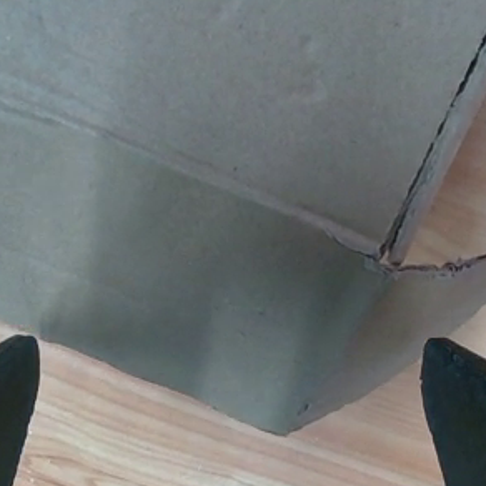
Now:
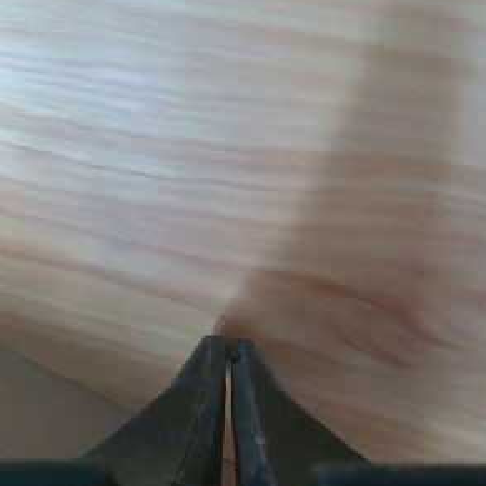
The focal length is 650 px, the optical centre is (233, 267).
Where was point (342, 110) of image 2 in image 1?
out of view
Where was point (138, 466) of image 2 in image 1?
on the gripper
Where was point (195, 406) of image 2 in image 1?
on the gripper
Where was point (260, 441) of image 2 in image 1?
on the gripper
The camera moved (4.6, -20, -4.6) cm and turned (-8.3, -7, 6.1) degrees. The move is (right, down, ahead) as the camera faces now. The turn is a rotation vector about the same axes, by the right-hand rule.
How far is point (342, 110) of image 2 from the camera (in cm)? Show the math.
Same point in image 1: out of view, so can't triangulate
Depth by eye ≈ 12.1 cm
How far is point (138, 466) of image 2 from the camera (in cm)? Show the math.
Same point in image 1: it moves with the camera, so can't triangulate
Depth by eye ≈ 7.8 cm
